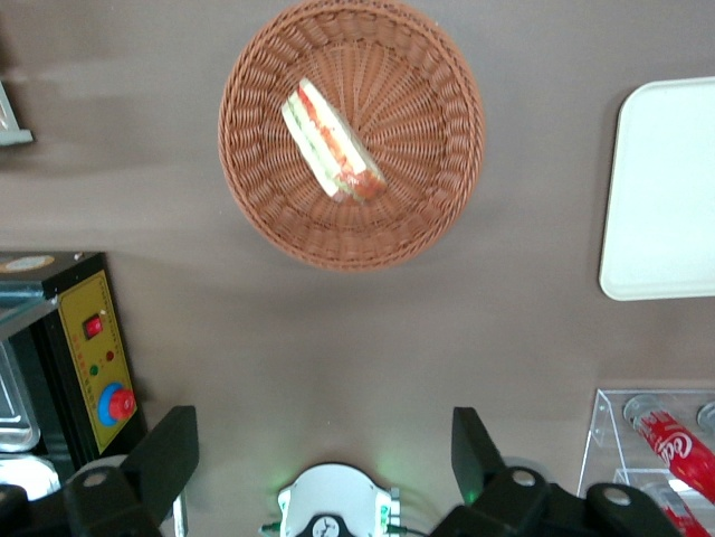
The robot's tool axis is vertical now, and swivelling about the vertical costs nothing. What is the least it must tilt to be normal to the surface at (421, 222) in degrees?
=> 57
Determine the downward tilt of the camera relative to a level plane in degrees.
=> 70
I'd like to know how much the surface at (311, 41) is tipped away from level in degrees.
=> 57
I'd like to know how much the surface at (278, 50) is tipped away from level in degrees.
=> 61
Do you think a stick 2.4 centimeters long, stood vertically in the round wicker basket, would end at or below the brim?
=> yes
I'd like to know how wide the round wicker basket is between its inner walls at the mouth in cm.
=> 27.4
